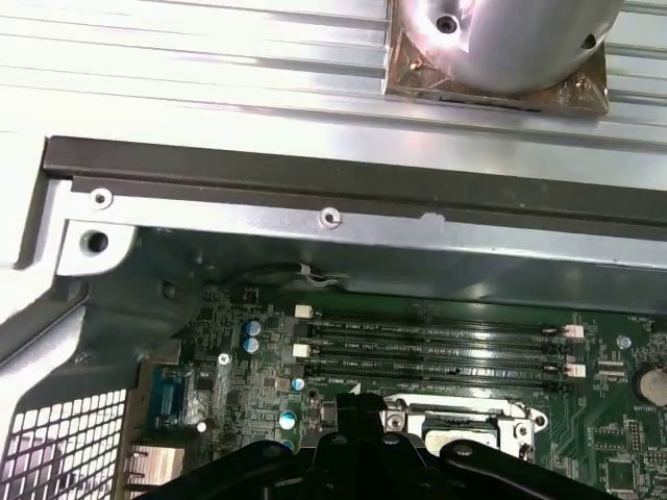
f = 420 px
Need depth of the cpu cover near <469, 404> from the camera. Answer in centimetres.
It's 22.5 cm away.
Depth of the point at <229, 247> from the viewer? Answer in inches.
Somewhere near 6.2 in.
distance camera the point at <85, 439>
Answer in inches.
Roughly 6.1 in.
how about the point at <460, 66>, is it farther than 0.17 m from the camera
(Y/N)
Y
